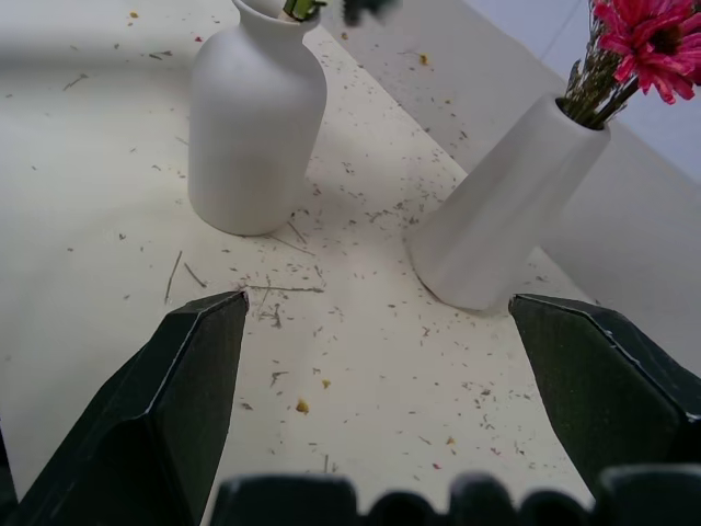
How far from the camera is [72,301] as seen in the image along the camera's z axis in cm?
22.4

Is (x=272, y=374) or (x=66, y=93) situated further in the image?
(x=66, y=93)

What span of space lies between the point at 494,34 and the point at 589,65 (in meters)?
0.613

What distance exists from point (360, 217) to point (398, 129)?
150 mm

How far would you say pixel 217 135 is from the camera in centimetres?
23.7

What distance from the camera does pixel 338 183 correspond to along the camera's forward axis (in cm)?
36.0

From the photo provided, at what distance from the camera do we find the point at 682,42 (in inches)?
7.31

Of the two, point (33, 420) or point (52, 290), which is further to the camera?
point (52, 290)

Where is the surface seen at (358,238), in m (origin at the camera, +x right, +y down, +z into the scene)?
(0.010, -0.018, 0.328)

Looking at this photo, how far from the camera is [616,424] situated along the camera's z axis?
0.070m

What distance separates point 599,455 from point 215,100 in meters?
0.221

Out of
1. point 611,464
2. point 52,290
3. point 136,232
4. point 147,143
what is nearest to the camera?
point 611,464

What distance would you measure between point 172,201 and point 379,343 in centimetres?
16.7

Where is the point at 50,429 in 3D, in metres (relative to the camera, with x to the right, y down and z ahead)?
(-0.129, 0.073, 0.187)

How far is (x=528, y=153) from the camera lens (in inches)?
9.34

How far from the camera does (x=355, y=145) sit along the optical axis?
40.3 cm

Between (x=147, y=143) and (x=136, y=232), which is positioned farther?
(x=147, y=143)

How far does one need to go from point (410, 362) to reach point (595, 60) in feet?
0.633

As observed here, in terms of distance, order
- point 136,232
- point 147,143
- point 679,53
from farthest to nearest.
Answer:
point 147,143, point 136,232, point 679,53

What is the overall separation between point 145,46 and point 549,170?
0.364 metres

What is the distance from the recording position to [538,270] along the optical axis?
0.373 meters

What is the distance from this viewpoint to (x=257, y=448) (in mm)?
211

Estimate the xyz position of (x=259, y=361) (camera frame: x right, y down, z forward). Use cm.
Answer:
(-4.8, 5.5, 24.0)
